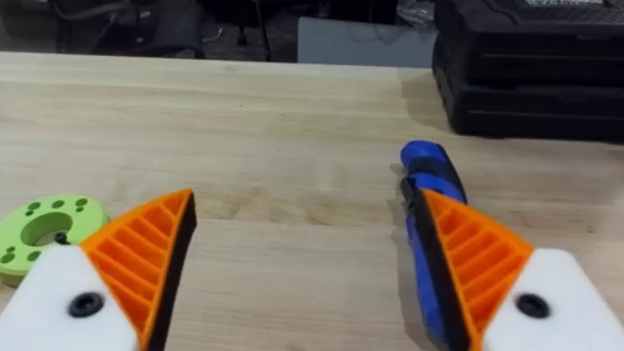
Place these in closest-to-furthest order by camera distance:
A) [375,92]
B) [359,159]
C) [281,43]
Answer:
[359,159] → [375,92] → [281,43]

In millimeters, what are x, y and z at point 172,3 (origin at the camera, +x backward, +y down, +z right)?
(-2011, -750, -608)

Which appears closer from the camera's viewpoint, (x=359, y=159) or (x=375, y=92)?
(x=359, y=159)

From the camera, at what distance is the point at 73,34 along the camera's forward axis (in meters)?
1.714

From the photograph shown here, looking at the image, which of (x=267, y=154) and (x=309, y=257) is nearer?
(x=309, y=257)

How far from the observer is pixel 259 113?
0.546 m

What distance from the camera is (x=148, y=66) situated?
0.634 meters

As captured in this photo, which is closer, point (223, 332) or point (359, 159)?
point (223, 332)

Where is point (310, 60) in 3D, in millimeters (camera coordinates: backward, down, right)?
(-1639, -406, -5)

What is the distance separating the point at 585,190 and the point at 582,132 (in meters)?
0.086

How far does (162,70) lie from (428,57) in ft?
3.592

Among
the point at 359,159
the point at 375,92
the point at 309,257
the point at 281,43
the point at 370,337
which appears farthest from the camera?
the point at 281,43

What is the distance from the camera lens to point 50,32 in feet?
8.946

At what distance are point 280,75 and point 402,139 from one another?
7.98 inches

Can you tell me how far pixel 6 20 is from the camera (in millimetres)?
2825

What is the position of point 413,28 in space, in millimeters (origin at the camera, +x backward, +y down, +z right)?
(-1487, -468, 323)

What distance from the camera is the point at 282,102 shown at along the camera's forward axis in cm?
56.8

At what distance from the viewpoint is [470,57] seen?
0.465 meters

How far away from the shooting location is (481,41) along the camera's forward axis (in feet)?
1.484

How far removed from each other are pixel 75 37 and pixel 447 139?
165.9cm

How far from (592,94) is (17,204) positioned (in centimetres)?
56.6

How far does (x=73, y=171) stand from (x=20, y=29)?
2857mm

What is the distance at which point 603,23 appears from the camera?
44.8 centimetres
